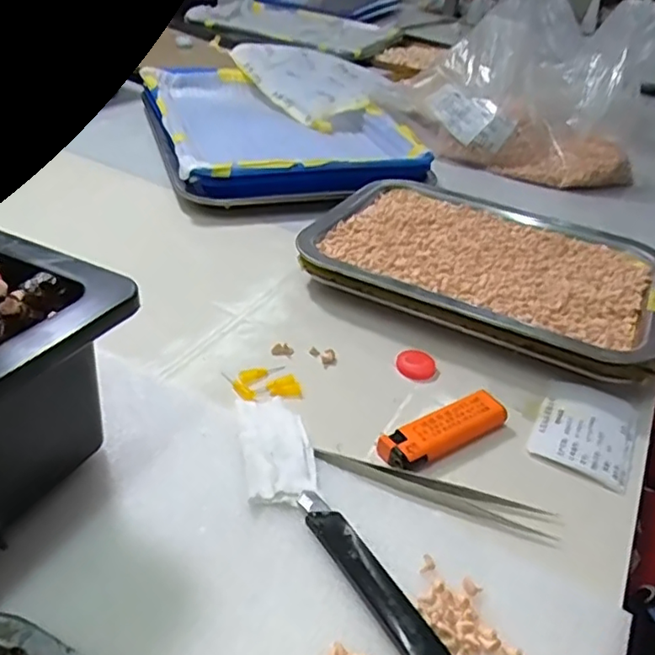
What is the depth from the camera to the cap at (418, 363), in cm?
39.4
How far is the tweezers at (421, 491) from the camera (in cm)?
30.8
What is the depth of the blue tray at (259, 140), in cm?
68.1
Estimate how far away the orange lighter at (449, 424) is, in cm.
34.0
